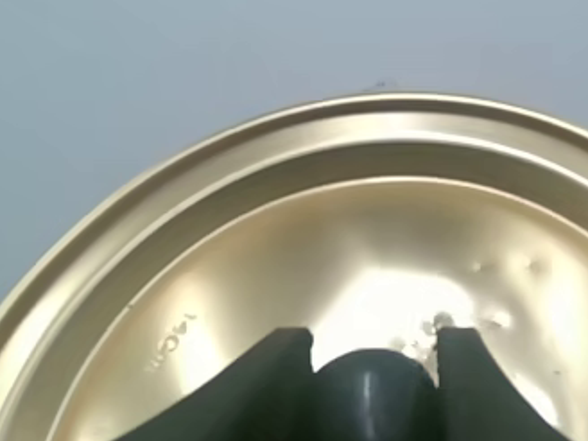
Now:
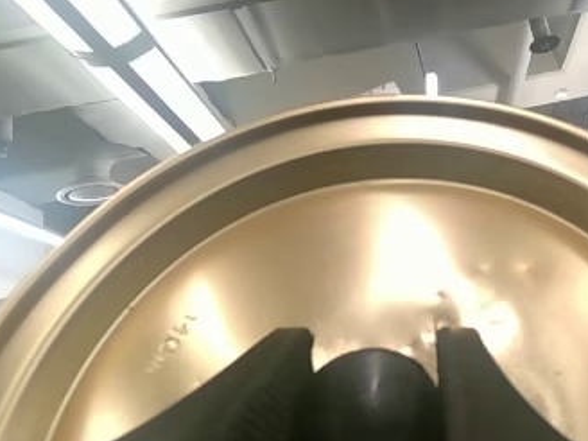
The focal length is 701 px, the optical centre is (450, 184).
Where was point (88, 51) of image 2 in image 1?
out of view
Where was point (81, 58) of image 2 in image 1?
out of view
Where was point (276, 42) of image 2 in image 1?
out of view
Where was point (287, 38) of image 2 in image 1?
out of view
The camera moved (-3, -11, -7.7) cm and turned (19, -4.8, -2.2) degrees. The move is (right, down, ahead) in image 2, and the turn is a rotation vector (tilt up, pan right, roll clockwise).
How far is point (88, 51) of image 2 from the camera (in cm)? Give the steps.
Match in image 1: out of view, so can't triangulate
Depth ≈ 203.3 cm
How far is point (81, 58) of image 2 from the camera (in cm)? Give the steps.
Match in image 1: out of view, so can't triangulate
Depth ≈ 206.6 cm
